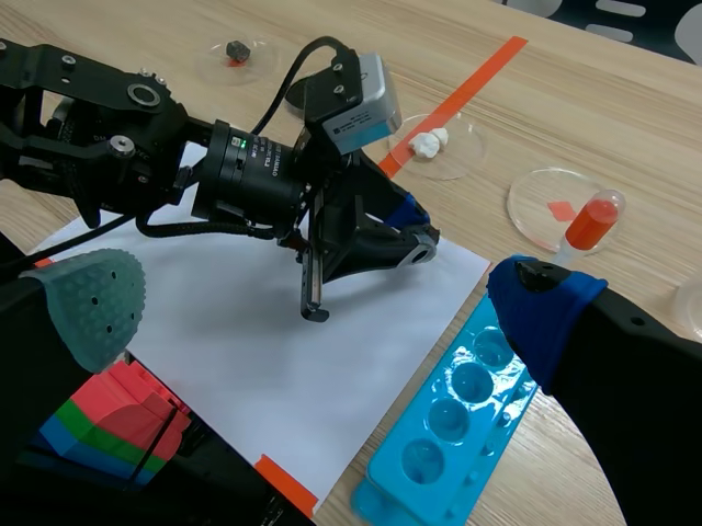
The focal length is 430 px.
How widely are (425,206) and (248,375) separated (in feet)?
0.647

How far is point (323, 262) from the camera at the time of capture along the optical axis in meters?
0.251

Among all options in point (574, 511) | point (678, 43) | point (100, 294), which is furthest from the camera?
point (678, 43)

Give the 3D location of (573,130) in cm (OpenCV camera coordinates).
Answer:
(21.4, -12.9, 42.3)

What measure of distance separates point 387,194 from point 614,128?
0.283 meters

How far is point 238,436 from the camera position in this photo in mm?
264

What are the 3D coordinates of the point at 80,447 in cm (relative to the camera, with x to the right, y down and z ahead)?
(-16.1, 10.9, 24.6)

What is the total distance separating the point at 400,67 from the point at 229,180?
333 millimetres

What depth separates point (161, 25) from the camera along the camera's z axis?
21.16 inches

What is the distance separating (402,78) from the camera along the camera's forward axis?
47.2 centimetres

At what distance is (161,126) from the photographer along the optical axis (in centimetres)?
22.0

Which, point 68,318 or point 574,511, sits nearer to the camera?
point 68,318

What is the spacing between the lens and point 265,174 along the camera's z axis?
0.771 feet

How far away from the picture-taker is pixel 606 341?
0.080 meters

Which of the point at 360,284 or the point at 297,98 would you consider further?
the point at 297,98

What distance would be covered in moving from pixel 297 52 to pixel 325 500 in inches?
18.33

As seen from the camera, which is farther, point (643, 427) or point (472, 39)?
point (472, 39)

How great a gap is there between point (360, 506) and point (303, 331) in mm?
116

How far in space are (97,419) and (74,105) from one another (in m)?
0.173

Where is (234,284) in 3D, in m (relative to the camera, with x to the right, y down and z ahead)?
(-0.094, 0.018, 0.325)

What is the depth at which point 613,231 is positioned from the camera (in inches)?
13.84

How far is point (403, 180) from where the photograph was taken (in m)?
0.385

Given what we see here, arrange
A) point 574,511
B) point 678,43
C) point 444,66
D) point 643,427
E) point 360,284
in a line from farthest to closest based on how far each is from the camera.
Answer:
point 678,43 → point 444,66 → point 360,284 → point 574,511 → point 643,427
